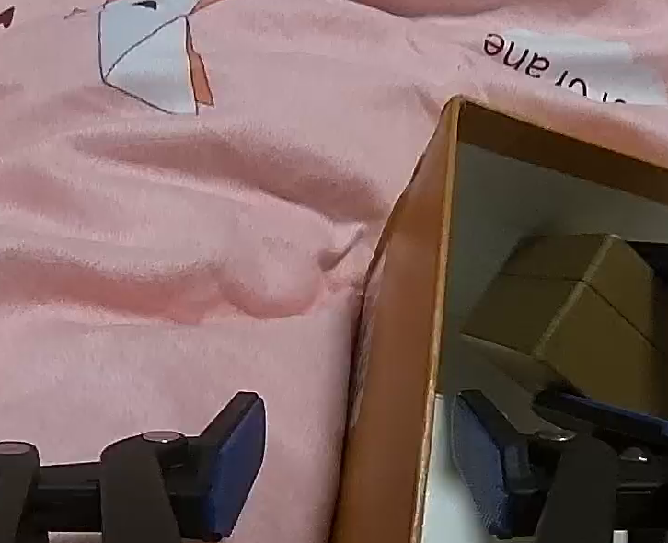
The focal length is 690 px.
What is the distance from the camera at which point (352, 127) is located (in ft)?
0.927

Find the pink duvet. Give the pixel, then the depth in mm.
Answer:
[34,200], 223 mm

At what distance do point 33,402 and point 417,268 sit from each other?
10.5 cm

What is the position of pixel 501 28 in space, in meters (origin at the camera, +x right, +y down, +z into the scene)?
(0.110, -0.160, 0.425)

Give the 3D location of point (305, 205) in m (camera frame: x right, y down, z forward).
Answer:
(-0.011, -0.026, 0.268)

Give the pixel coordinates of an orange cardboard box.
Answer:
[392, 329]

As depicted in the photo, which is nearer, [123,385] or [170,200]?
[123,385]

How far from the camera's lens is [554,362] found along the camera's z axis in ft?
0.583

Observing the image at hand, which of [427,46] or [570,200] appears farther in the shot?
[427,46]

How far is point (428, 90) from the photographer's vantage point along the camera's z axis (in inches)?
12.87

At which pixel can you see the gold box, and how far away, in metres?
(586, 309), 0.180 metres

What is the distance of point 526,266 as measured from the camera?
21.3 cm

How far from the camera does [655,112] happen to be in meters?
0.375

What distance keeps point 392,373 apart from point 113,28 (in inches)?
7.98

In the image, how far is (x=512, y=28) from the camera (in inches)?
16.80

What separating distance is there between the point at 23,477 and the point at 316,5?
301 mm

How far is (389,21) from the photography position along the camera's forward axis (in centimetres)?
37.1

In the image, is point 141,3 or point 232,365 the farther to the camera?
point 141,3

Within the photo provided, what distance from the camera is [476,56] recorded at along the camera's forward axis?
1.244ft

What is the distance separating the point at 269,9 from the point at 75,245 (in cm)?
17.6
